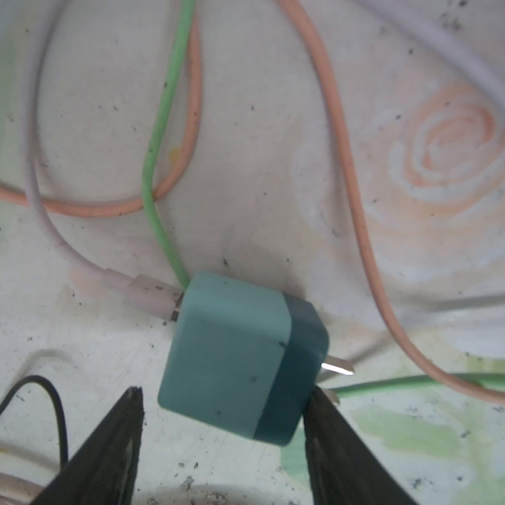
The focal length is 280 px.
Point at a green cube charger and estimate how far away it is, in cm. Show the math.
Position in the image: (249, 348)
Edges: (174, 335), (314, 381)
Apparent size = √((314 − 174)² + (381 − 335)²) = 147 px
Actual size ≈ 4.3 cm
Depth = focal length × actual size ÷ apparent size = 280 × 4.3 ÷ 147 = 8.2 cm
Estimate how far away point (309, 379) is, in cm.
8.2
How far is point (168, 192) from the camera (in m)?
0.100
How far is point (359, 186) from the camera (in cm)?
9.3
